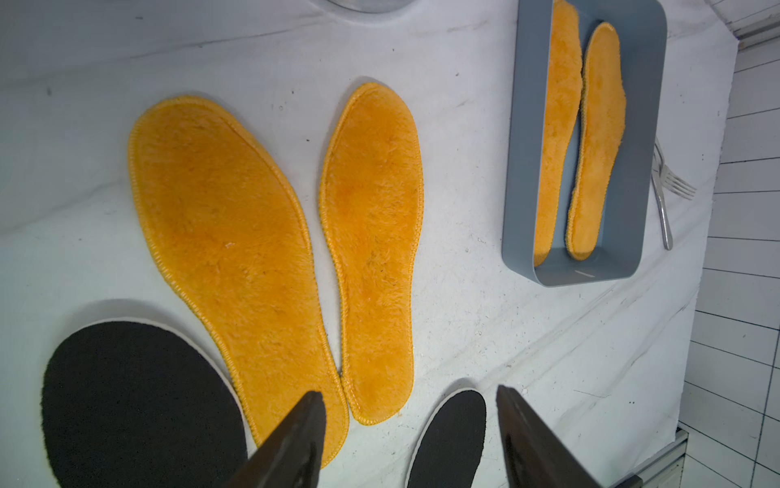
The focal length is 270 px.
Input: To point my fingers straight at the blue-grey storage box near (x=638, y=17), up or down in my image?
Output: Up
Input: Right or left: which way to slide the gripper toward the fuzzy orange insole near (x=220, y=214)?
Output: Left
Input: In this wrist-cam shot, is the blue-grey storage box right of the fingers? Yes or no?
Output: Yes
